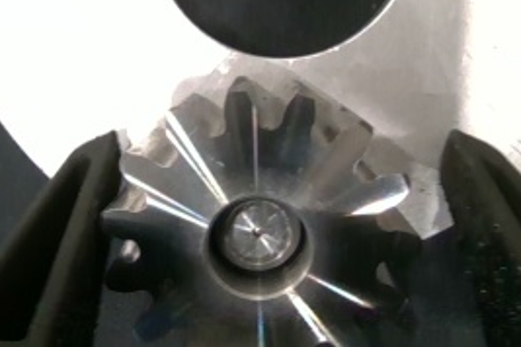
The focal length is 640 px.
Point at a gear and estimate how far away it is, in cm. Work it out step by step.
Location: (254, 221)
Opposite edges: (125, 243), (399, 224)
Size in pixels = √((399 − 125)² + (243 − 224)²) = 275 px
Actual size ≈ 4.5 cm
Depth = focal length × actual size / size in pixels = 640 × 4.5 / 275 = 10.5 cm
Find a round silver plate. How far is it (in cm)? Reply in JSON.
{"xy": [480, 55], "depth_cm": 12.1}
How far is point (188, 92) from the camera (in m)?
0.124
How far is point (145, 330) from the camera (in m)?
0.104
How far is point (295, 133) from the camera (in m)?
0.103
